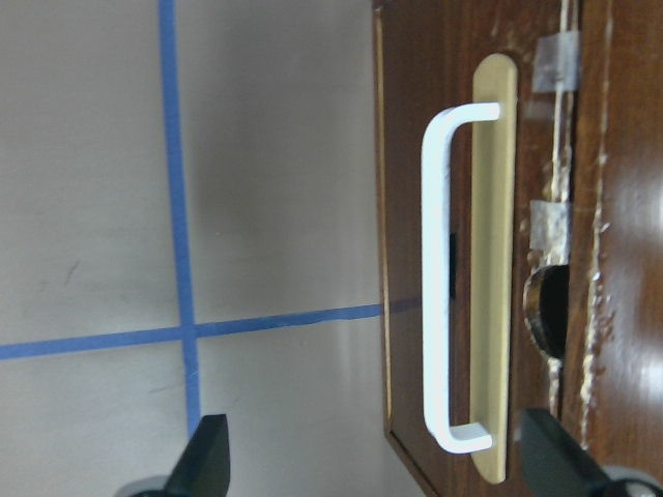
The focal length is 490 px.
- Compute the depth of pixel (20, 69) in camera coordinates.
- approximately 30.1 centimeters
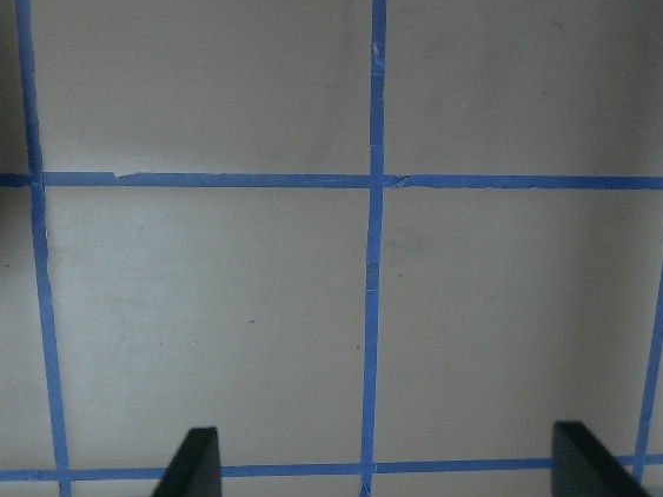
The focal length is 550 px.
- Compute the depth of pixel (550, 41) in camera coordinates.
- approximately 40.8 centimeters
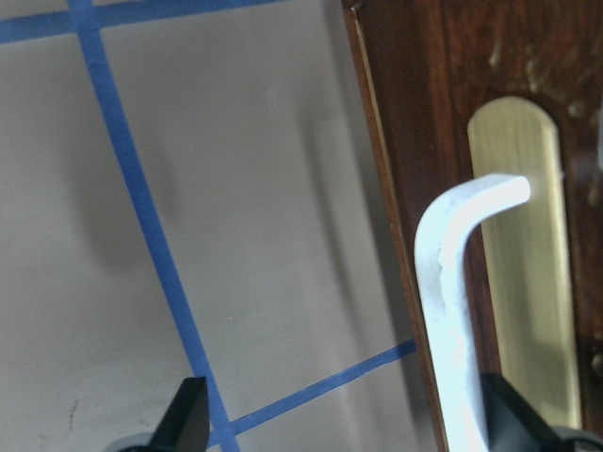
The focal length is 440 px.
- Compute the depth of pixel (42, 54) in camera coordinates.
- approximately 21.3 centimeters
